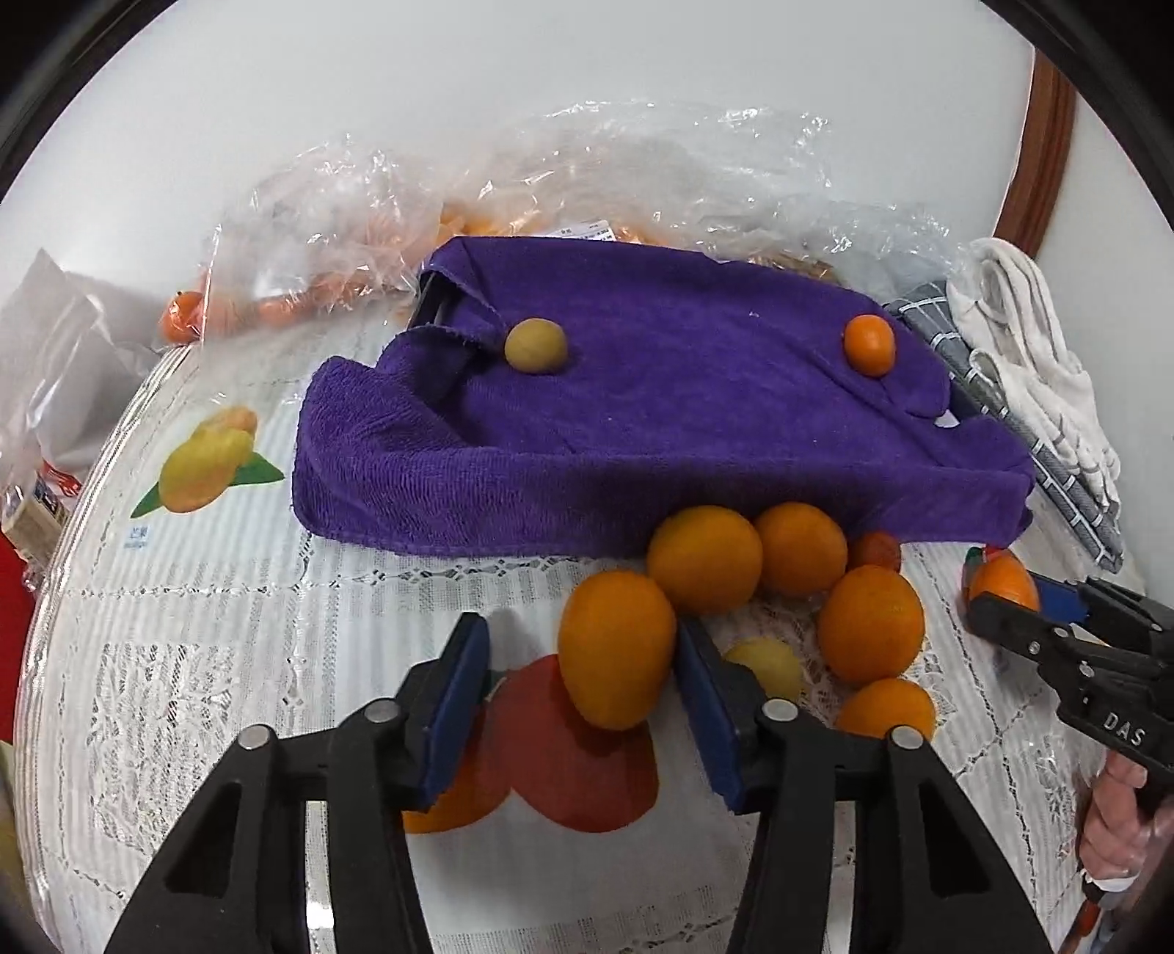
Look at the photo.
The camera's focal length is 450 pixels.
Operator: If one sentence says the small yellow-green fruit at [776, 667] is not left of centre and another says the small yellow-green fruit at [776, 667] is not right of centre, which sentence is correct, the first or the second? Return JSON.
Robot: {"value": "the first"}
Operator: Which way must the camera pan, left or right, for the small orange at [870, 343] to leave the frame without ever passing the middle? Return JSON.
Robot: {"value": "left"}
Operator: If every pixel's x were replaced by width minus x, which side would the small orange at [870, 343] land on, right or left? Return JSON.
Robot: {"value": "left"}
